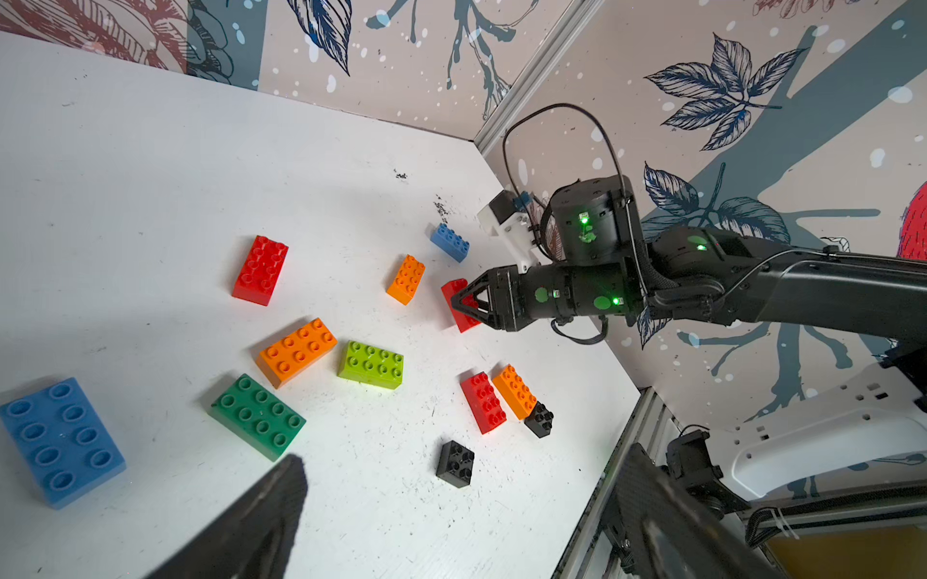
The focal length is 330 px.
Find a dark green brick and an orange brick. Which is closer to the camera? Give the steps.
Dark green brick: pixel (252, 413), depth ≈ 25.4 cm
Orange brick: pixel (310, 342), depth ≈ 31.1 cm
Compare the depths: 25.4 < 31.1
Closer: dark green brick
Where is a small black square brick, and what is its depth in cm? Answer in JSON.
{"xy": [455, 465], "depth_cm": 33.6}
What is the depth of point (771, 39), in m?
0.52
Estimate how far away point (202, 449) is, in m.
0.24
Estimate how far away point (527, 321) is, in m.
0.37
